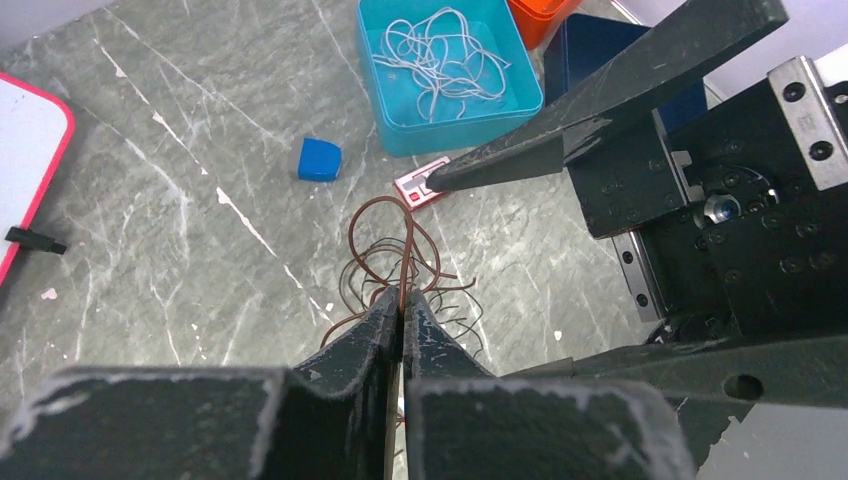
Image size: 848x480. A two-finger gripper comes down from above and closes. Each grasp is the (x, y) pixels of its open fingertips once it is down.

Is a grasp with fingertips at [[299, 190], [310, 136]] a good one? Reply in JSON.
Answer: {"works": true}

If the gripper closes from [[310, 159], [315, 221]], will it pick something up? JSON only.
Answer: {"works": false, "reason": "finger_hits_object"}

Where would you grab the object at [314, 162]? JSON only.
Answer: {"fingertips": [[292, 161], [350, 167]]}

